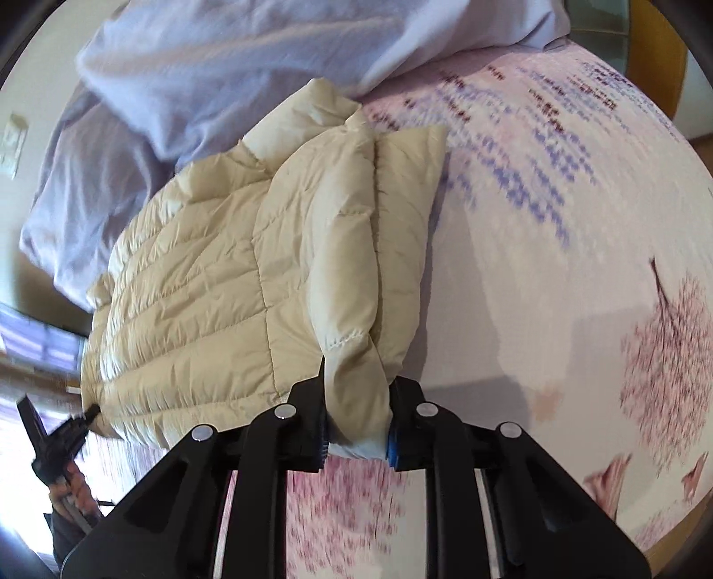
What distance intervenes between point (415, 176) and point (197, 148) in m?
0.279

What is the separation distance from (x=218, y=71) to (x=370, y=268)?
26.3 centimetres

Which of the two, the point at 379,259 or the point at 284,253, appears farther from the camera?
the point at 284,253

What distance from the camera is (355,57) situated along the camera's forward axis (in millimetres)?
205

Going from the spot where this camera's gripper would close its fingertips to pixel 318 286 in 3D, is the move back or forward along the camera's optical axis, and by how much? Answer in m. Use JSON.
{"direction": "back", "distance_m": 0.024}

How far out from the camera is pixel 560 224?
13.5cm

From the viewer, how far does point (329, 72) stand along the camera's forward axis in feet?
0.712

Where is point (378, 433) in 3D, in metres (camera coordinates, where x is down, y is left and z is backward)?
(0.046, -0.007, -0.079)

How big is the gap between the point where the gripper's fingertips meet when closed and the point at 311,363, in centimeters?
2.7

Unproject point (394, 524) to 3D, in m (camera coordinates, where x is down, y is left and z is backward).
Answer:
(0.141, -0.023, -0.119)

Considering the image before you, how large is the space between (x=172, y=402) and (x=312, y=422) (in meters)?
0.158

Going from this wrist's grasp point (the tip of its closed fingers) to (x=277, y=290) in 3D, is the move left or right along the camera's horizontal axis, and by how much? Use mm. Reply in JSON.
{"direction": "left", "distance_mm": 50}

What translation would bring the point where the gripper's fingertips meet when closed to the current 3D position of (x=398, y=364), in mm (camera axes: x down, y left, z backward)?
(-7, -16, 24)

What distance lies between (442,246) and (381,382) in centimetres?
10.7

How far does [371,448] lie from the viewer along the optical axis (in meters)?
0.080

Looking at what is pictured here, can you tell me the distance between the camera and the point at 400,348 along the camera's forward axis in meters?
0.106

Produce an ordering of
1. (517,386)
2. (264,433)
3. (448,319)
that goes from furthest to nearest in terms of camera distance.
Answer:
(448,319) → (517,386) → (264,433)

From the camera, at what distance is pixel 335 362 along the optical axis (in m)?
0.086

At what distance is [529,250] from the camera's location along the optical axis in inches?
5.52

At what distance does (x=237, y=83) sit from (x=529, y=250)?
30.3 cm

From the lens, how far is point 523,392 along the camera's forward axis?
0.119 m

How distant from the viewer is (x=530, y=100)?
16.7 cm

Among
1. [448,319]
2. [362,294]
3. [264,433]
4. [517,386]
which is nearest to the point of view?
[264,433]

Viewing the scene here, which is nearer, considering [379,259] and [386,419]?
[386,419]

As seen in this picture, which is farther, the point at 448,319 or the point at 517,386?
the point at 448,319

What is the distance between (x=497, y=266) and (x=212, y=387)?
7.57 inches

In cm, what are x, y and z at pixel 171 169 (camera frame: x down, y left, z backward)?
(-18.9, 29.2, -33.2)
